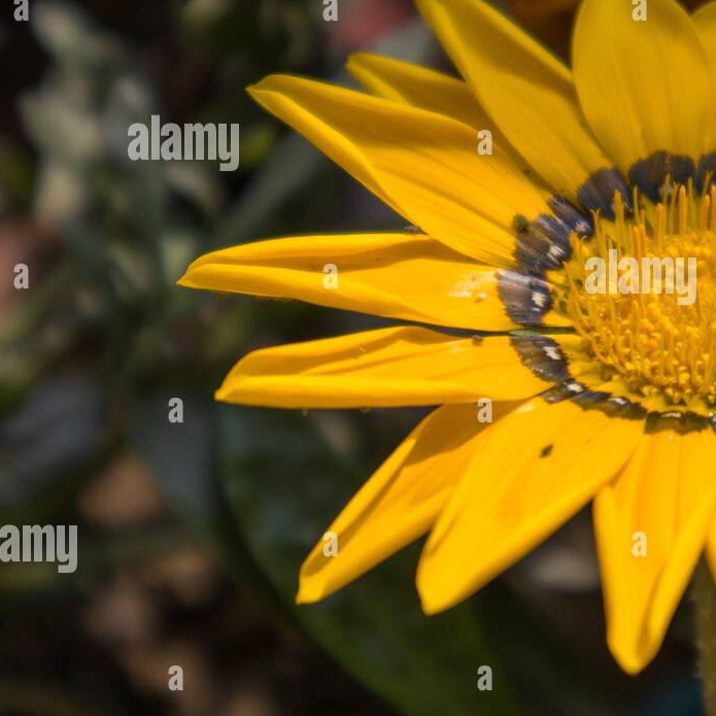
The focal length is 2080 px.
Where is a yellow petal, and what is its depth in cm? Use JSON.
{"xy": [363, 277], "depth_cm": 15.6}
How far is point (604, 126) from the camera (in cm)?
16.7
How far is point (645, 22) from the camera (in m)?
0.162
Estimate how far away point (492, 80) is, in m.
0.162
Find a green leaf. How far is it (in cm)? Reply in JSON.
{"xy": [369, 607], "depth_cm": 18.0}
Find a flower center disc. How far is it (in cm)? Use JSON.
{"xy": [695, 298], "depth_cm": 16.9}
